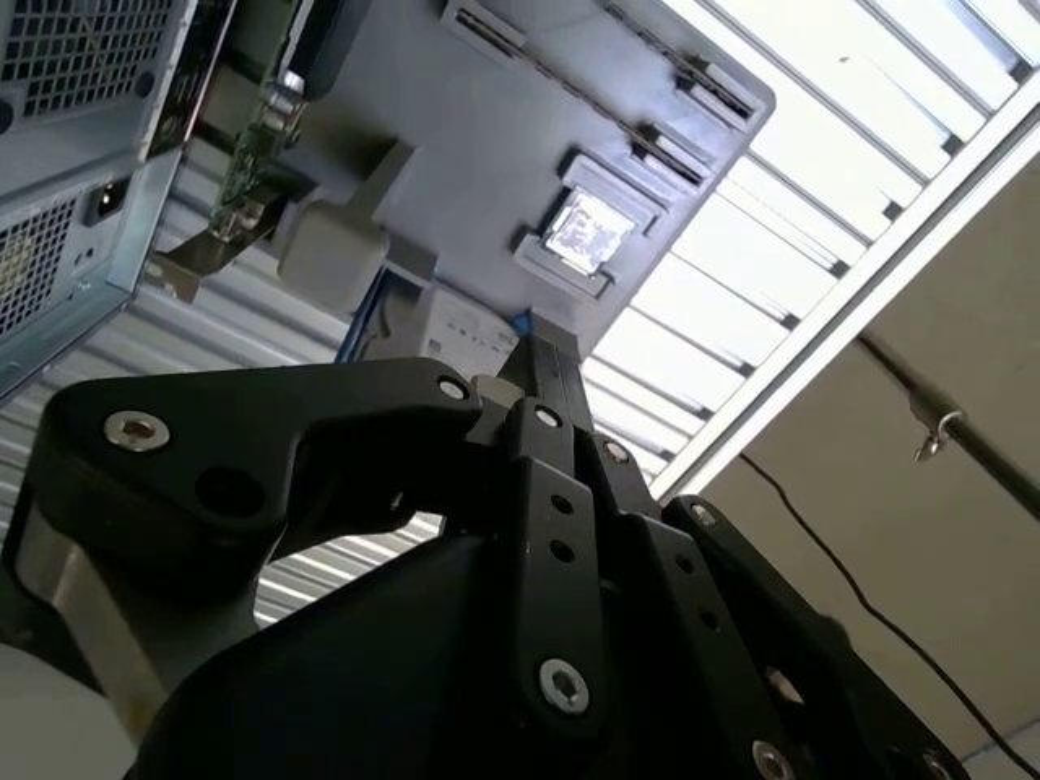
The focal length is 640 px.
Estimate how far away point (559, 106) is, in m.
0.31
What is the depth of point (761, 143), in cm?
32.9
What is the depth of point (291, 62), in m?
0.23
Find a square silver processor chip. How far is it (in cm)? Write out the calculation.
Position in the image: (590, 228)
Edge pixels: (568, 264), (606, 204)
Apparent size = √((606 - 568)² + (264 - 204)²) = 71 px
Physical size ≈ 3.7 cm
Depth = focal length · physical size / apparent size = 640 · 3.7 / 71 = 33.4 cm
